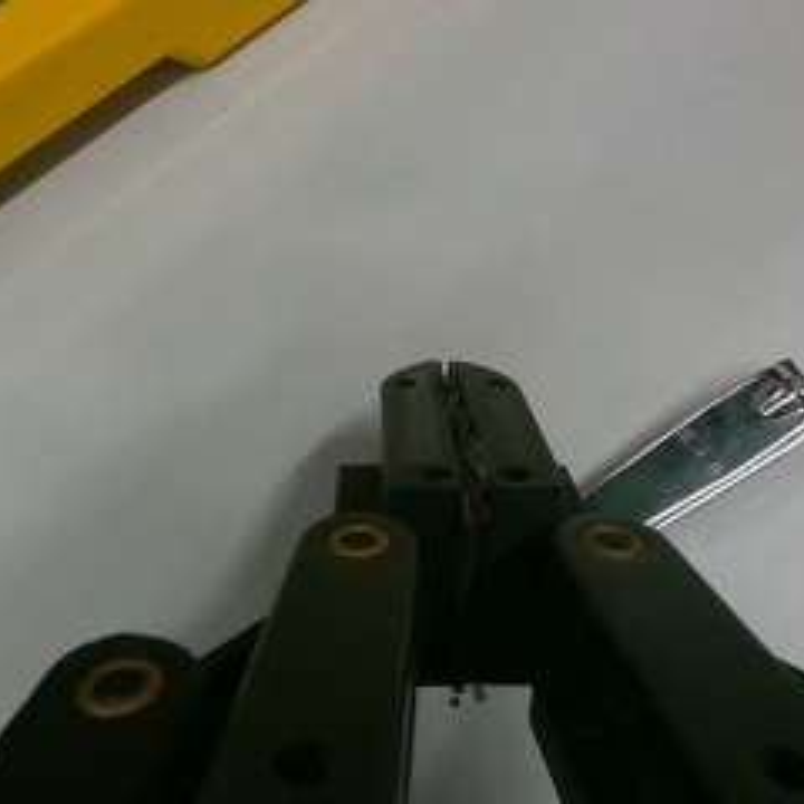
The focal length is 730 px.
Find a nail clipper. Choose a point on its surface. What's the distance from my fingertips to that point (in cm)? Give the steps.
Where the fingertips would meet: pixel (437, 450), depth: about 11.4 cm
Nail clipper: pixel (711, 450), depth: about 10.7 cm
Forward = object depth - fingertip depth = 10.7 - 11.4 = -0.7 cm
Right of the fingertips: about 4.0 cm
Down from the fingertips: about 0.0 cm
Distance = sqrt(forward^2 + right^2 + down^2) = sqrt((-0.7)^2 + 4.0^2 + 0.0^2) = 4.1 cm
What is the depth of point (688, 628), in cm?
6.0
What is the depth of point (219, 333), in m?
0.12
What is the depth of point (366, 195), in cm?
13.9
